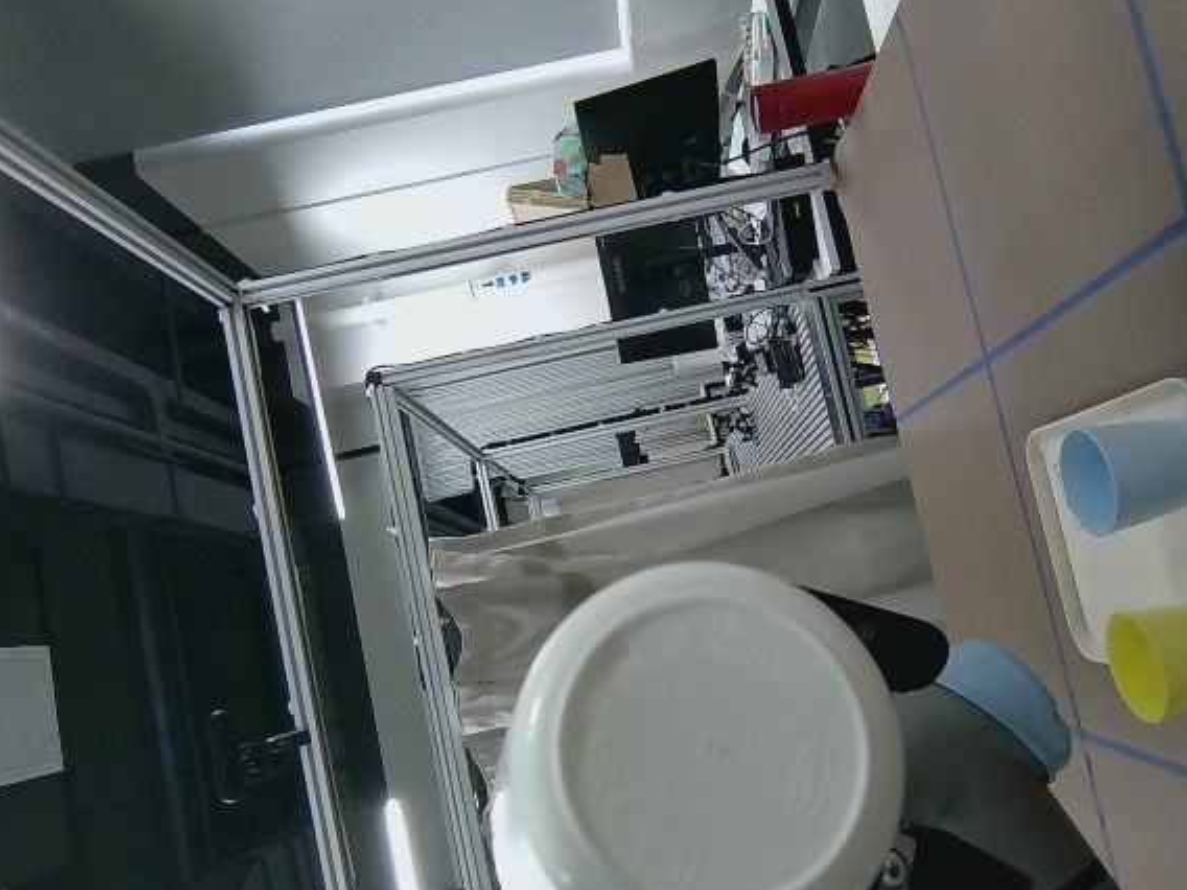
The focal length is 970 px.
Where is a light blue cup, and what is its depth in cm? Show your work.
Pixel: (1129, 475)
Edge pixels: (1131, 424), (1146, 519)
Apparent span = sqrt((1146 - 1131)^2 + (519 - 424)^2) = 96 px
True span ≈ 6.5 cm
Distance = focal length * true span / apparent span = 970 * 6.5 / 96 = 65.7 cm
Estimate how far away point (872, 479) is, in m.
1.954
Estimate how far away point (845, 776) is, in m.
0.271
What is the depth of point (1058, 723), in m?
0.434
